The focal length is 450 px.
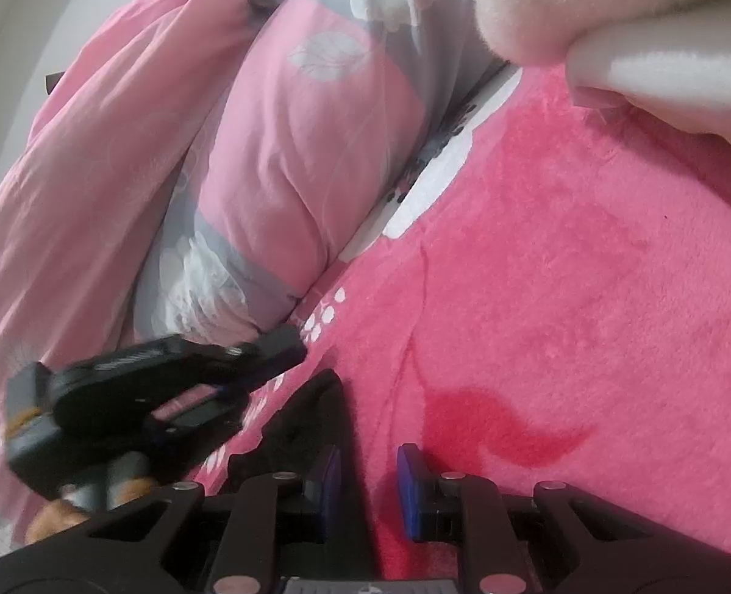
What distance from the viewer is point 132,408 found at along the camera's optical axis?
196 millimetres

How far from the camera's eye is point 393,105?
0.331 metres

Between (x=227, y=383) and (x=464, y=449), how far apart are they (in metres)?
0.142

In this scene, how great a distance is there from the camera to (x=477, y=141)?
0.286 metres

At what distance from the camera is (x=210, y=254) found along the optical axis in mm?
354

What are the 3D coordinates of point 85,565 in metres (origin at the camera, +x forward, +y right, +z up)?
(0.052, -0.044, -0.040)

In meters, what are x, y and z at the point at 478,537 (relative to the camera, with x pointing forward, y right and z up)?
(0.067, 0.019, -0.040)

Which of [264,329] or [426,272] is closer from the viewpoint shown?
[426,272]

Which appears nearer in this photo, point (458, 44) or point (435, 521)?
point (435, 521)

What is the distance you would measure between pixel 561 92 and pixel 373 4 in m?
0.166

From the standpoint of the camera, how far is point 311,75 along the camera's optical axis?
0.318m

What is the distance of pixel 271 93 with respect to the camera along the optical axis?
32.9cm

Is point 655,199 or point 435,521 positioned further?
point 655,199

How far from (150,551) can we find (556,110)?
250mm

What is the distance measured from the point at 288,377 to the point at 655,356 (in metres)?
0.264

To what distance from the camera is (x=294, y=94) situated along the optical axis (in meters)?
0.323

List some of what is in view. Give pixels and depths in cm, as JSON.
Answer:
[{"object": "pink blanket", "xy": [619, 325], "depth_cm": 11.1}]

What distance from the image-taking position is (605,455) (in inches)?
3.63
